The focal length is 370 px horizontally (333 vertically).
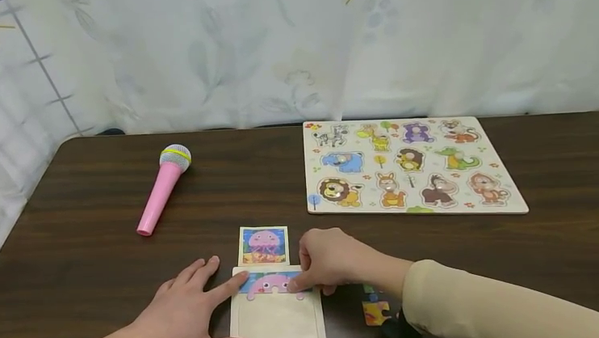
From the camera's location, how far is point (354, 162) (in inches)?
24.98

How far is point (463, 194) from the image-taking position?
1.925 ft

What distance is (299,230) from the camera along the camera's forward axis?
0.537 m

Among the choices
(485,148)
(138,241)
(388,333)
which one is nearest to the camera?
(388,333)

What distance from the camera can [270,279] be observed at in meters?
0.478

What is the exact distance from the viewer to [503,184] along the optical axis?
60.3cm

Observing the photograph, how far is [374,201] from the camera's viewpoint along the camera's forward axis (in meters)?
0.577

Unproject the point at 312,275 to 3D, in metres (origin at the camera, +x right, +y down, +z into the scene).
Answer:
(0.013, 0.135, 0.433)

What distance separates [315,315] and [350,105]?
0.412 metres

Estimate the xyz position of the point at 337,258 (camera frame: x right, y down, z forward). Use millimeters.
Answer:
(38, 104, 399)

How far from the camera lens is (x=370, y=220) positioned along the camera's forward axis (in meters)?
0.551

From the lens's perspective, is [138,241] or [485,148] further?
[485,148]

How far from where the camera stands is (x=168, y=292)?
1.348ft

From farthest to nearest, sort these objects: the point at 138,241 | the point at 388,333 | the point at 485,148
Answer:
the point at 485,148 → the point at 138,241 → the point at 388,333

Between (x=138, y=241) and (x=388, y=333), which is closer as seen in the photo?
(x=388, y=333)

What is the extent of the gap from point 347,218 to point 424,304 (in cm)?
22.6

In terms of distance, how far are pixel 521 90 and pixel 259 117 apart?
17.71 inches

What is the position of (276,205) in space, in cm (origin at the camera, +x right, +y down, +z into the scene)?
(-3.7, 6.1, 56.8)

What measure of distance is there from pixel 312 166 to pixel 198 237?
0.228 metres

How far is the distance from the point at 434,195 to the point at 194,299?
38.2 cm

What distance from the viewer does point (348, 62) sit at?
25.35 inches

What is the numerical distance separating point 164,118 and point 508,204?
1.867 ft

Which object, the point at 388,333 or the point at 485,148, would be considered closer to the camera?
the point at 388,333
